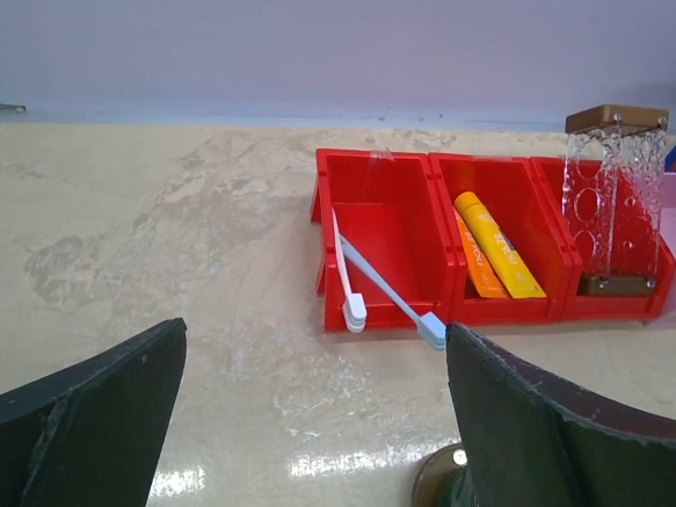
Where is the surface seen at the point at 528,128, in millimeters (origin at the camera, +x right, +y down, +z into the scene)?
(284, -187, 672)

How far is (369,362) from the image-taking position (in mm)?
434

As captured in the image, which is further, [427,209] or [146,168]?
[146,168]

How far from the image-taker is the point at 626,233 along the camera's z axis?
488mm

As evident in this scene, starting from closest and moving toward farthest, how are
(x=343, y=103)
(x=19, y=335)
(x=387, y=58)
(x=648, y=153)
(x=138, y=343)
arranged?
(x=138, y=343) → (x=19, y=335) → (x=648, y=153) → (x=387, y=58) → (x=343, y=103)

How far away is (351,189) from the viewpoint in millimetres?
505

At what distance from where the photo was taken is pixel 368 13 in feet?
1.703

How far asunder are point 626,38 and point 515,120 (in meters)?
0.165

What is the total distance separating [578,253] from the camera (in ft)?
1.445

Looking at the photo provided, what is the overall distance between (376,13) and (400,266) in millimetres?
293

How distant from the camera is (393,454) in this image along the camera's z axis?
392mm

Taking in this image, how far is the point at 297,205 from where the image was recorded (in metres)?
0.521

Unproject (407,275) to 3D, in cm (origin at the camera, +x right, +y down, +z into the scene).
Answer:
(7.5, 2.4, 48.7)

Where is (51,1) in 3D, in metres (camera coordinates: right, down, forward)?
(-0.293, -0.258, 0.462)

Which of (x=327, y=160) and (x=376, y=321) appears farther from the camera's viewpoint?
(x=327, y=160)

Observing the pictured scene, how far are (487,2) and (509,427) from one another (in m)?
0.561

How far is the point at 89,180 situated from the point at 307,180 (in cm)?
24.3

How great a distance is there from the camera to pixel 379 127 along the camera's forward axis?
630mm

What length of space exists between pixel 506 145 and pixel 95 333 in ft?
1.830

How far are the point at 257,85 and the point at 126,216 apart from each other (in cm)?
23.5

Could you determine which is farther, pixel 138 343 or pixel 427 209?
pixel 427 209

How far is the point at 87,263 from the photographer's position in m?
0.443

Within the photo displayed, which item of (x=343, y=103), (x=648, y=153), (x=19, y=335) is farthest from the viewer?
(x=343, y=103)
